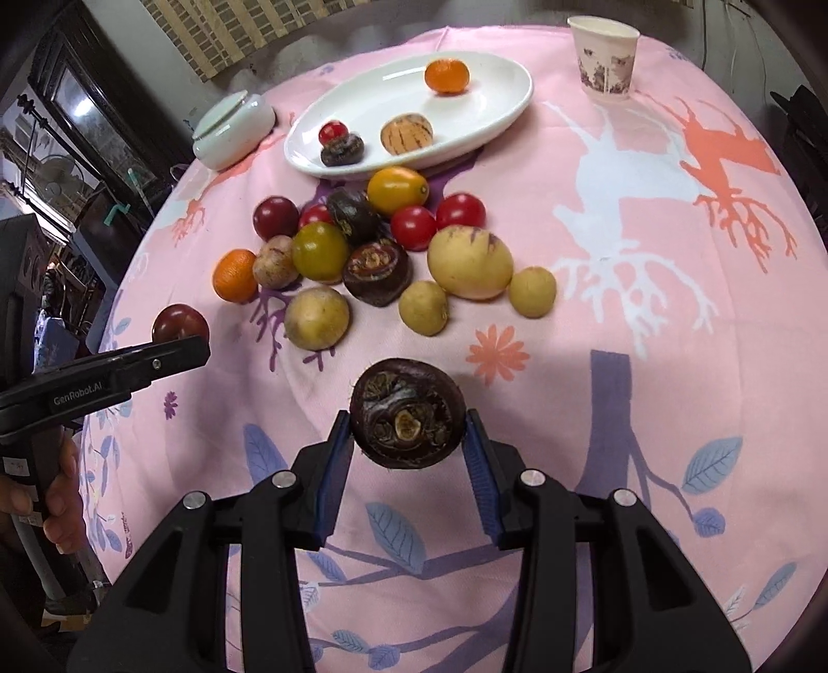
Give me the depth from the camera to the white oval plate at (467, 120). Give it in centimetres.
23.8 cm.
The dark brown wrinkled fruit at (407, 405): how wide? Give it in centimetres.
Best guess: 4.1 cm.
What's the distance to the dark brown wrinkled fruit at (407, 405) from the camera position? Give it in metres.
Looks like 0.107 m.
